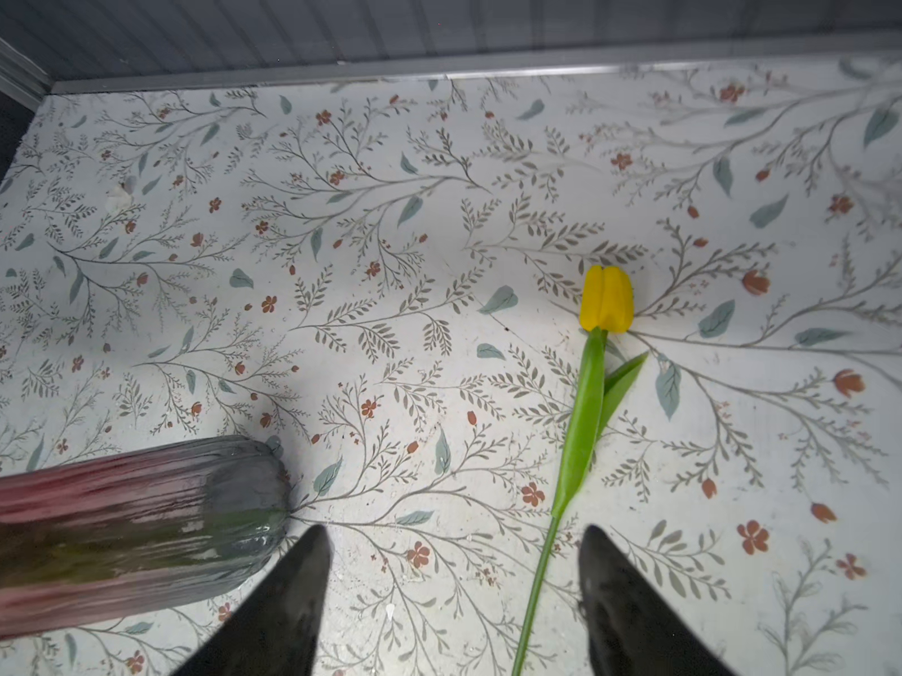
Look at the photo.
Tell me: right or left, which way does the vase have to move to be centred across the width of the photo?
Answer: Right
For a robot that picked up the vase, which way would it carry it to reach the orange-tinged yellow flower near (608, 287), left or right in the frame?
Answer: Right
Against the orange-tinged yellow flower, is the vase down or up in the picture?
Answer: Down
